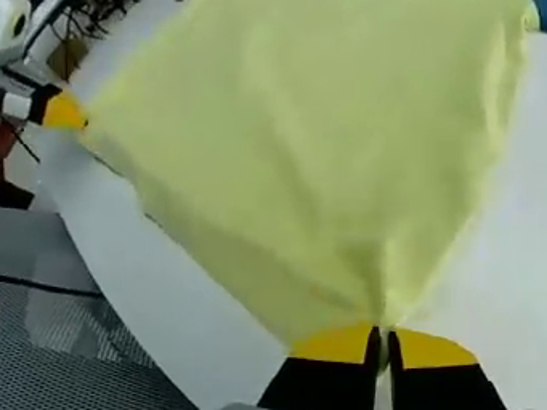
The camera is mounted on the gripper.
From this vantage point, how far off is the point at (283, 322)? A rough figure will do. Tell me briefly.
Close to 158 mm.
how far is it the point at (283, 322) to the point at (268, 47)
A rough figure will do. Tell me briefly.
Somewhere around 199 mm.
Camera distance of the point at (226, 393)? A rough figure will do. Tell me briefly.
About 159 mm from the camera.
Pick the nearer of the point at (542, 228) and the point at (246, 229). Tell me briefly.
Closer: the point at (542, 228)
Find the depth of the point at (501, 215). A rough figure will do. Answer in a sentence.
It's about 128 mm away.
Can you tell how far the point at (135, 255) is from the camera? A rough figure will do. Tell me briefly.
228 mm or so.
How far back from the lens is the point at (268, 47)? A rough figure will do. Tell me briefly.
Looks like 246 mm.
